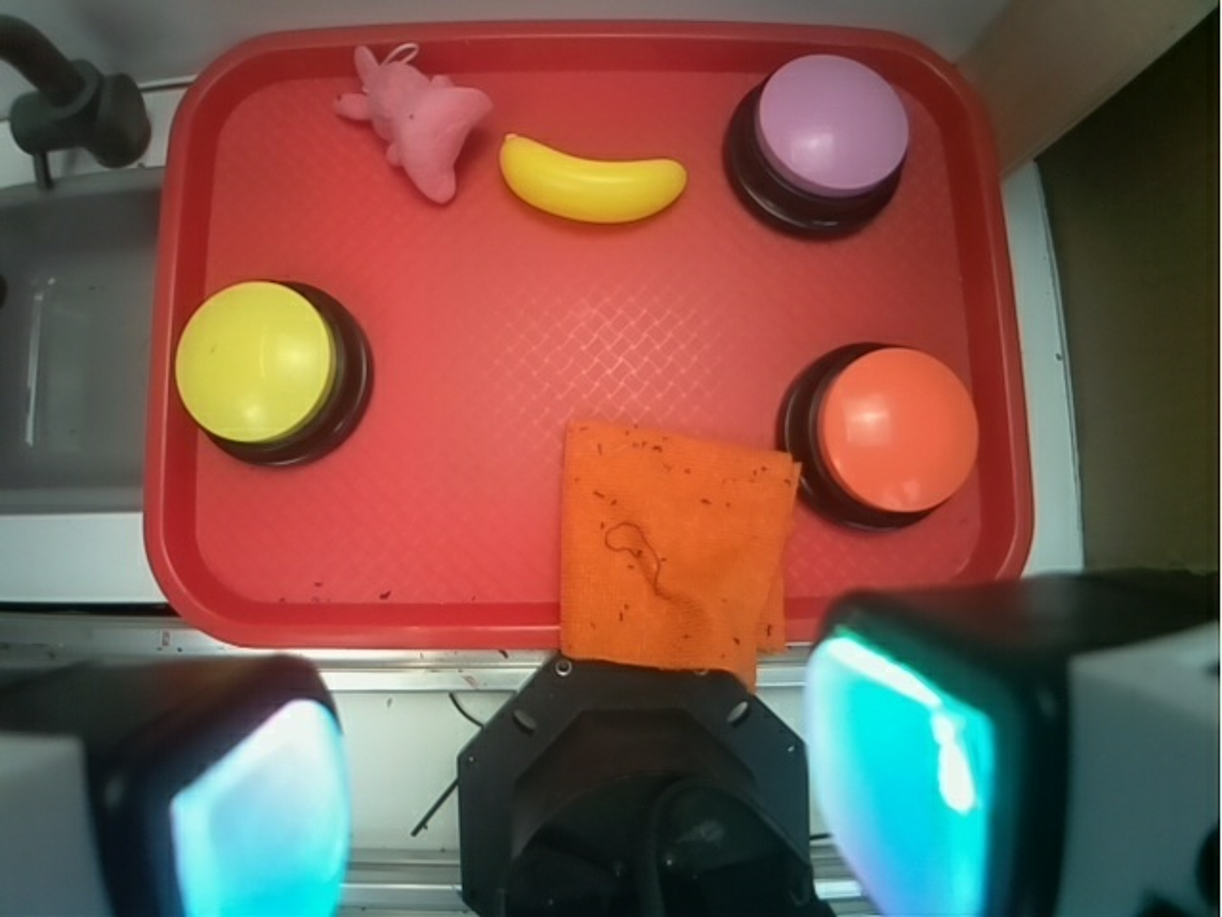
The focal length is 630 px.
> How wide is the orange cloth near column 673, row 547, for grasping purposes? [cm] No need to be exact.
About 10 cm.
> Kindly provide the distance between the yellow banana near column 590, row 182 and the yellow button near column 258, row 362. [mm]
About 167 mm.
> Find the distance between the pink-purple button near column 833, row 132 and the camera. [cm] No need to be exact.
Close to 27 cm.
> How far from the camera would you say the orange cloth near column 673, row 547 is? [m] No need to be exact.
0.27 m, roughly.
